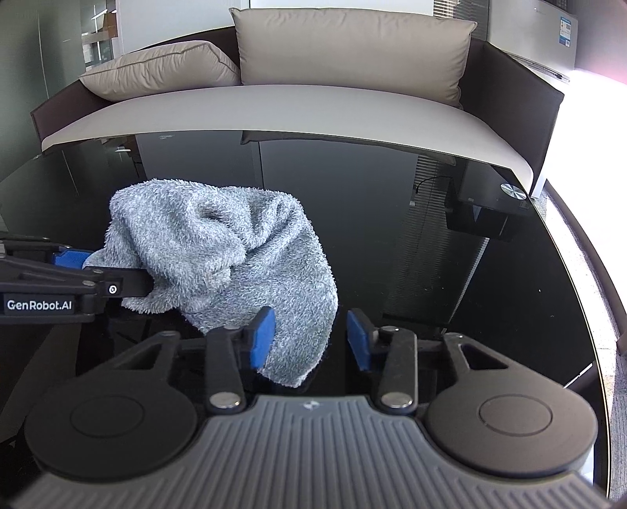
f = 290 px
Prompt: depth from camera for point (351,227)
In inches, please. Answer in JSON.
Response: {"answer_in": 9.4}

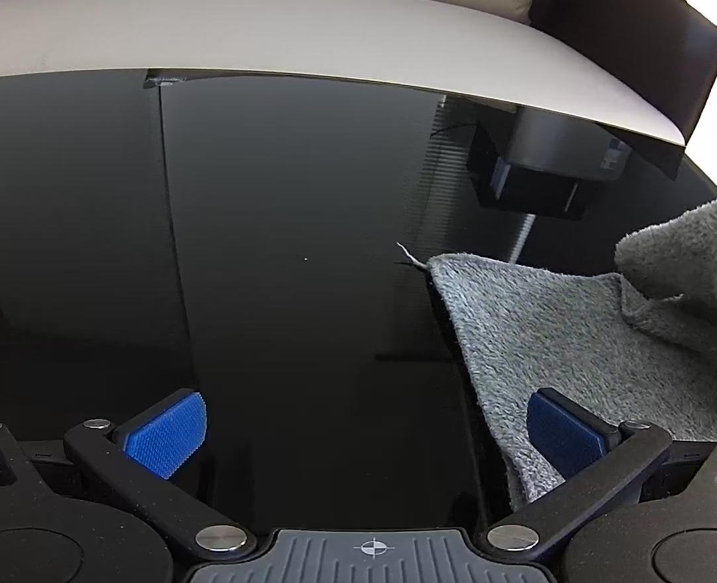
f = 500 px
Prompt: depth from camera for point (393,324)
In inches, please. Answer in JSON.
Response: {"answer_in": 9.2}

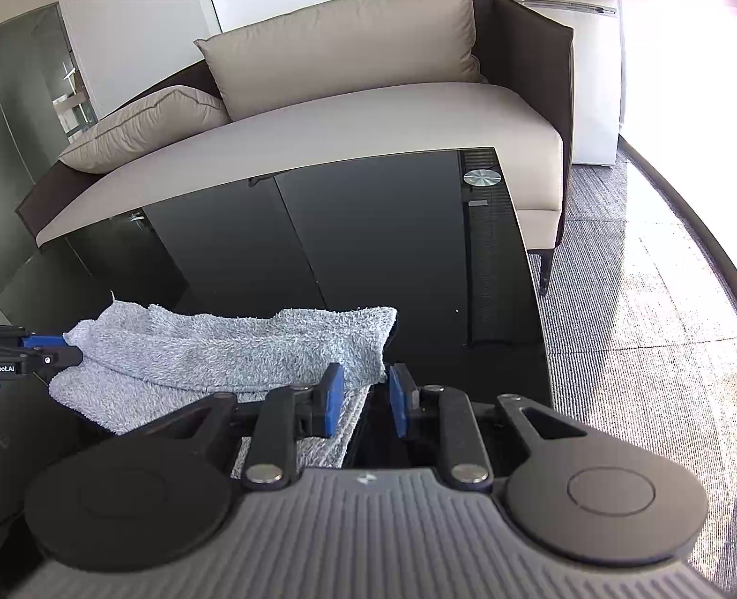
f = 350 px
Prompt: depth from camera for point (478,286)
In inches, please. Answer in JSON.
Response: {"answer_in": 8.7}

